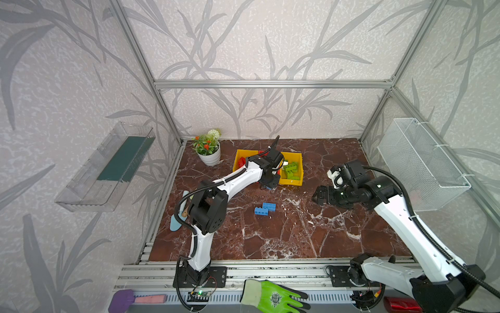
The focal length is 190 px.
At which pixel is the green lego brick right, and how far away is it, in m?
(290, 176), 1.024 m
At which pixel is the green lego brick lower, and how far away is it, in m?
(291, 168), 1.041 m
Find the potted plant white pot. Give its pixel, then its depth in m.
(213, 159), 1.049 m
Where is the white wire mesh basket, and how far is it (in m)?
(427, 175), 0.645 m
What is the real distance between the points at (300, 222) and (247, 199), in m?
0.28
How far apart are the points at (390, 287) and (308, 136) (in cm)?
88.0
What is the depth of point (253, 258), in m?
0.80
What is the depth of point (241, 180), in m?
0.58
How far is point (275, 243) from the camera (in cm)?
83.3
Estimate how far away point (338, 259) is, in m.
0.81
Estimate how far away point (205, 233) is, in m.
0.53
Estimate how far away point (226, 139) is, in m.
1.25
